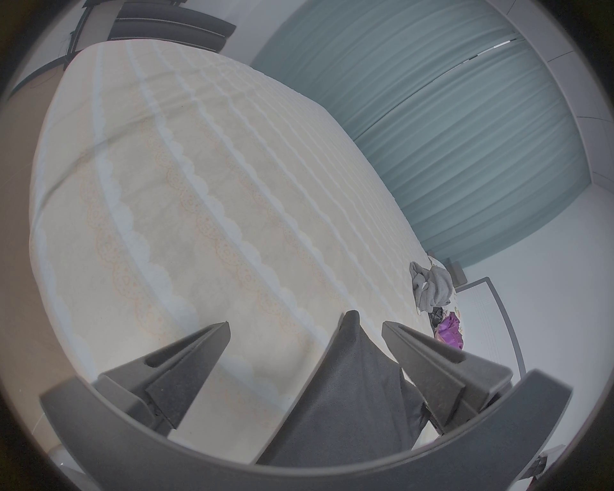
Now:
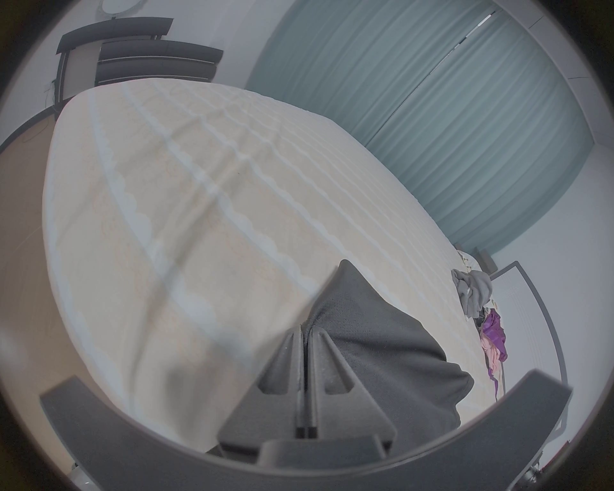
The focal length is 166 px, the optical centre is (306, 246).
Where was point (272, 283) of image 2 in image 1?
[163, 170]
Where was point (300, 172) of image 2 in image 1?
[245, 120]
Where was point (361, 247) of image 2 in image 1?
[280, 184]
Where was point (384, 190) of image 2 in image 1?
[351, 169]
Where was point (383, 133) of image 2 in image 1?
[375, 129]
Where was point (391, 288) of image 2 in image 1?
[303, 228]
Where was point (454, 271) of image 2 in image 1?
[413, 264]
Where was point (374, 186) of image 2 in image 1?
[338, 160]
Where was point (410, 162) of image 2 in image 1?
[396, 161]
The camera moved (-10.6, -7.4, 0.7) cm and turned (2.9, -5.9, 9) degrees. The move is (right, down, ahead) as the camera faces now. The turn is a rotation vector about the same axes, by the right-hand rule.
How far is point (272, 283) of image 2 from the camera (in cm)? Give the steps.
Same point in image 1: (163, 170)
Lens distortion: too large to triangulate
Depth: about 13.0 cm
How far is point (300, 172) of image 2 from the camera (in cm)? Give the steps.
Same point in image 1: (245, 120)
Lens distortion: too large to triangulate
Depth: about 25.9 cm
